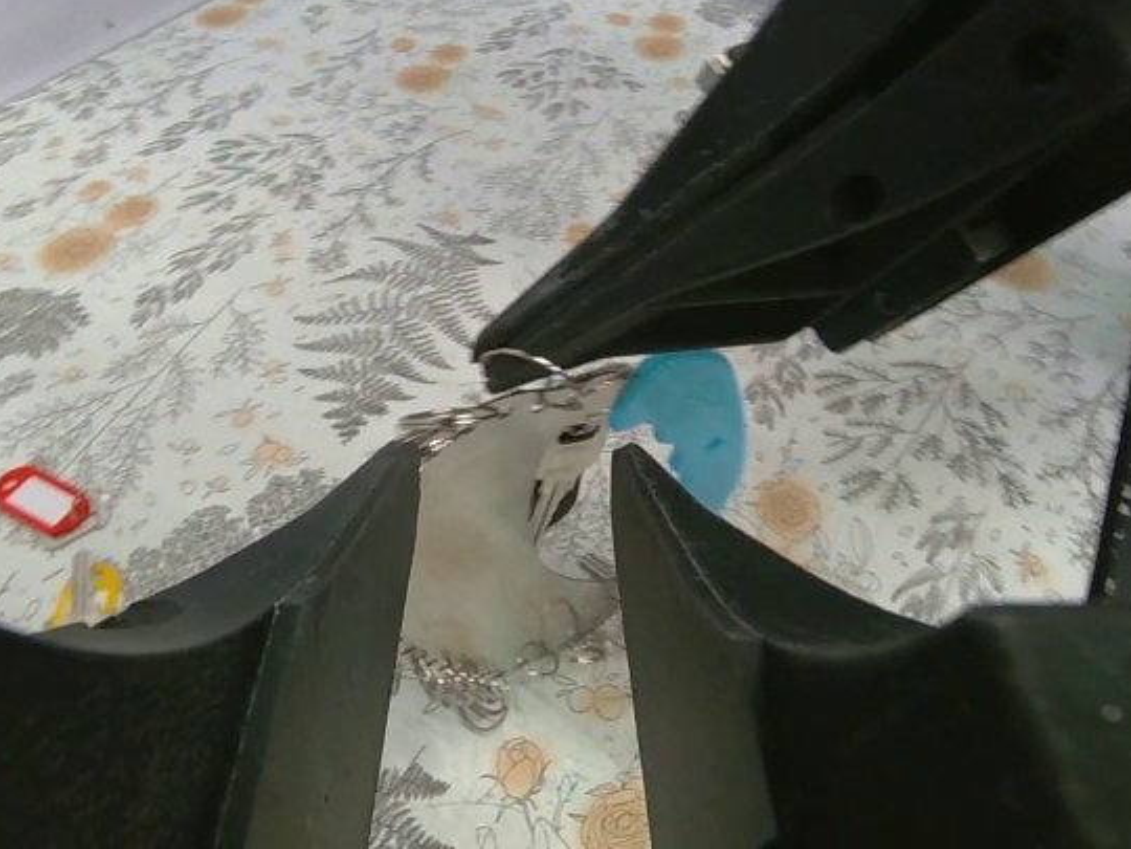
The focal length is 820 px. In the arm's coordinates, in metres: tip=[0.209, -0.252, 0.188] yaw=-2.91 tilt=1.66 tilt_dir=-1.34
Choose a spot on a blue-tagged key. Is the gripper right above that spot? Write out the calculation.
Blue-tagged key: pixel (685, 397)
Spot straight below the gripper: (519, 778)
Offset right in the picture: about 0.044 m
Offset up in the picture: about 0.052 m
Picture right, in the arm's axes = (cos(yaw), sin(yaw)) = (cos(-2.91), sin(-2.91)) = (-0.973, -0.230)
Picture up, in the arm's axes = (-sin(yaw), cos(yaw)) = (0.230, -0.973)
Move = offset right * picture right + offset up * picture up = 0.044 * (-0.973, -0.230) + 0.052 * (0.230, -0.973) = (-0.031, -0.061) m
Target = tip + move = (0.209, -0.252) + (-0.031, -0.061) = (0.178, -0.313) m
Distance to move = sqrt((-0.031)^2 + (-0.061)^2) = 0.068 m
Lined up (within 0.02 m)? 0.068 >= 0.02, so no
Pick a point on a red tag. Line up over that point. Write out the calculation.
Red tag: pixel (30, 493)
Spot straight below the gripper: (519, 778)
Offset right in the picture: about -0.212 m
Offset up in the picture: about 0.112 m
Picture right, in the arm's axes = (cos(yaw), sin(yaw)) = (cos(-2.91), sin(-2.91)) = (-0.973, -0.230)
Picture up, in the arm's axes = (-sin(yaw), cos(yaw)) = (0.230, -0.973)
Move = offset right * picture right + offset up * picture up = -0.212 * (-0.973, -0.230) + 0.112 * (0.230, -0.973) = (0.232, -0.060) m
Target = tip + move = (0.209, -0.252) + (0.232, -0.060) = (0.441, -0.312) m
Distance to move = sqrt(0.232^2 + (-0.060)^2) = 0.240 m
Lined up before the move (within 0.02 m)? 0.240 >= 0.02, so no
